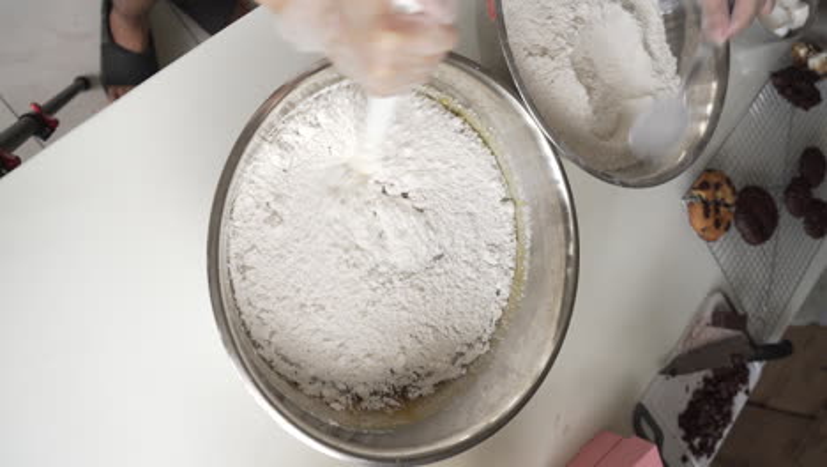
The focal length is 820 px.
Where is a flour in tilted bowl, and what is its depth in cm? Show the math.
Location: (370, 250)
Opposite edges: (363, 98), (363, 409)
Size in the image = 409 − 98 = 311 px
True size ≈ 27.2 cm
Depth = focal length × true size ÷ size in the image = 820 × 27.2 ÷ 311 = 71.7 cm
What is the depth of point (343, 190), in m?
0.716
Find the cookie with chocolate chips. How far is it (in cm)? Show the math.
Location: (711, 204)
Opposite edges: (707, 241), (714, 170)
Size in the image = √((714 − 707)² + (241 − 170)²) = 71 px
True size ≈ 7.7 cm
Depth = focal length × true size ÷ size in the image = 820 × 7.7 ÷ 71 = 88.9 cm
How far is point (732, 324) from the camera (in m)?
0.904
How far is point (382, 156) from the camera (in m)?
0.725
